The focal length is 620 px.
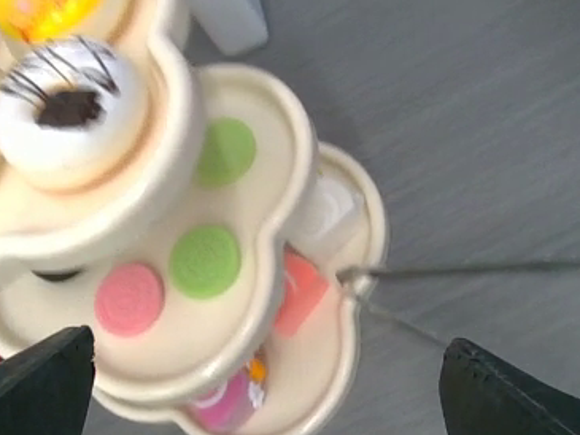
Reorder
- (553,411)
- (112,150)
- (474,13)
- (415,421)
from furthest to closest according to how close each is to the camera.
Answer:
1. (474,13)
2. (415,421)
3. (112,150)
4. (553,411)

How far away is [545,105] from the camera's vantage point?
0.467 metres

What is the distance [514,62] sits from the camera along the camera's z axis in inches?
19.24

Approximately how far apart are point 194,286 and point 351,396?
6.18 inches

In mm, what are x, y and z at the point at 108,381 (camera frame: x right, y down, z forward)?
(-101, 91, 336)

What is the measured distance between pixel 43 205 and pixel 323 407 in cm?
25.1

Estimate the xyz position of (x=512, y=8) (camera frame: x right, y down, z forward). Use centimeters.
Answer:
(17.4, -16.2, 50.6)

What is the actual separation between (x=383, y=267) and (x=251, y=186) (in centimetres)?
13.8

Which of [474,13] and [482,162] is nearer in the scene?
[482,162]

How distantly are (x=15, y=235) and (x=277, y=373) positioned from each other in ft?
0.847

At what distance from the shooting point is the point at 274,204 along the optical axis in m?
0.359

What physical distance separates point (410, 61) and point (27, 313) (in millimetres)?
349

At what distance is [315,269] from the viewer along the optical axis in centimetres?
45.0

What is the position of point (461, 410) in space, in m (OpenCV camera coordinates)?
(0.037, 0.041, 0.131)

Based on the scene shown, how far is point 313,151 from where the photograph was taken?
363mm

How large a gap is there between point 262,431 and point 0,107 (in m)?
0.289

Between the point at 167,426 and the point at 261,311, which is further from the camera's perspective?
the point at 167,426

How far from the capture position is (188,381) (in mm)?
322

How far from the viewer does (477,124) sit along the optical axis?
480mm

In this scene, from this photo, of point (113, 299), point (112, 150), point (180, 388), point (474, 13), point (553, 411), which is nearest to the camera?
point (553, 411)

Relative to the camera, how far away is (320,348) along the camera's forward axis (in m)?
0.452

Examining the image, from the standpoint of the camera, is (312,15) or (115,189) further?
(312,15)

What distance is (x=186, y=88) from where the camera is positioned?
0.833 feet
